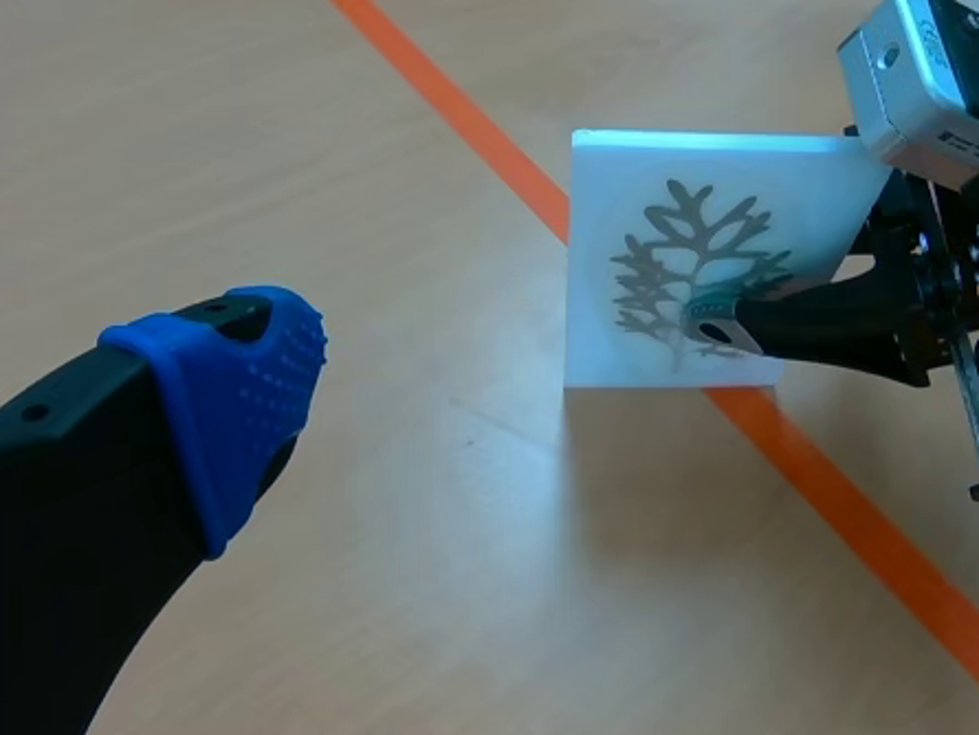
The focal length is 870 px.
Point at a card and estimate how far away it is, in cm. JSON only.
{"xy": [680, 214], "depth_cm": 26.6}
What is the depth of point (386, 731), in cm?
28.0
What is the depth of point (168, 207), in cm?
42.1
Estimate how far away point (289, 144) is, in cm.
45.2
